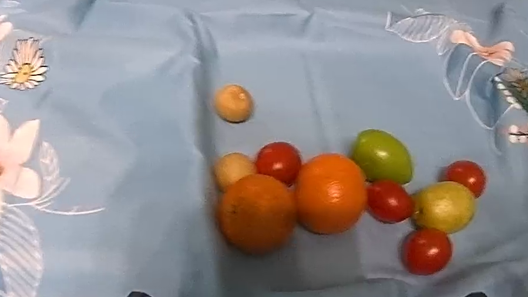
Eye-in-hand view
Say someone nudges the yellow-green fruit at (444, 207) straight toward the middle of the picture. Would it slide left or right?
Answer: Left.
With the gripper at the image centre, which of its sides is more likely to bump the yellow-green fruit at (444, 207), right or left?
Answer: Right.
